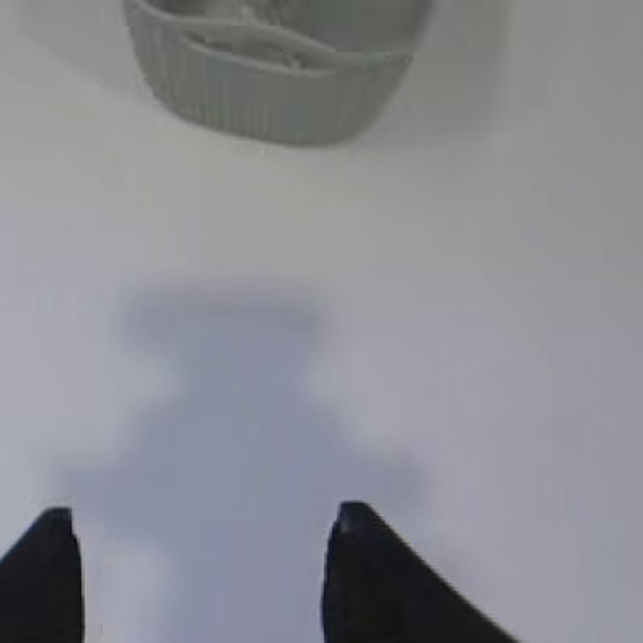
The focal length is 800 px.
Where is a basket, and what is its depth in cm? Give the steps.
Position in the image: (271, 74)
Endpoints: (142, 74), (406, 74)
Size in the image = 406 - 142 = 264 px
Actual size ≈ 13.4 cm
Depth = focal length × actual size / size in the image = 800 × 13.4 / 264 = 40.6 cm
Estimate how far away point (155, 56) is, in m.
0.39
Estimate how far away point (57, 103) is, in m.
0.45
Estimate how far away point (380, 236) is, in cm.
42.4
